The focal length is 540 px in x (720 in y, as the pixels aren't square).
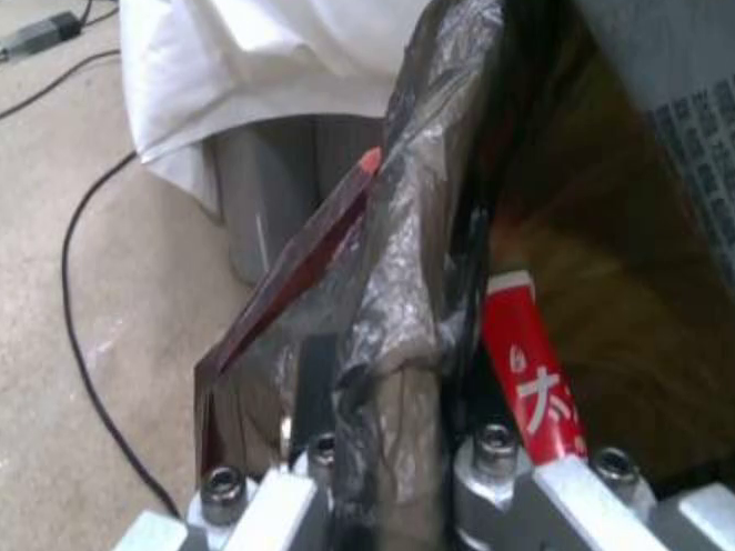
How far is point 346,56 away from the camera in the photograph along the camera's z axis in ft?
1.325

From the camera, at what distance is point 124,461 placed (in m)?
0.515

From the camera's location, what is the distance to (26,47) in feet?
3.771

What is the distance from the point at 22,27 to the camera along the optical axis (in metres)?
1.229

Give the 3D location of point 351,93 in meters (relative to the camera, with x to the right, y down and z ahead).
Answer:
(-0.014, -0.109, 0.445)

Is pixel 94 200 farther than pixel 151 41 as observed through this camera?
Yes

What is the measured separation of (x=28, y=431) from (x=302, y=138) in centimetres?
37.3

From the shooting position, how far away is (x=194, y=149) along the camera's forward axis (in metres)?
0.464

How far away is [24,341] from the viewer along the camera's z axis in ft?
2.024

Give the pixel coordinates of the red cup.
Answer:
(531, 363)

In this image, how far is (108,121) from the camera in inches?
36.80

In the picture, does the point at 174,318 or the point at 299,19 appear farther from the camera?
the point at 174,318

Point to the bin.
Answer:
(425, 229)

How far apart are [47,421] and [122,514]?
13.8 cm

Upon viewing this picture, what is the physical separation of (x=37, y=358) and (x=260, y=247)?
0.276 meters

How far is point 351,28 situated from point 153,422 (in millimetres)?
356

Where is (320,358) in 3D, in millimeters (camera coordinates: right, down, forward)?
(-11, 15, 128)

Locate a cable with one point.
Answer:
[69,319]

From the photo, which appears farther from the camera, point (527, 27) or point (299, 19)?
point (299, 19)

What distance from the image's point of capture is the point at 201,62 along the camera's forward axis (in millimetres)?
422
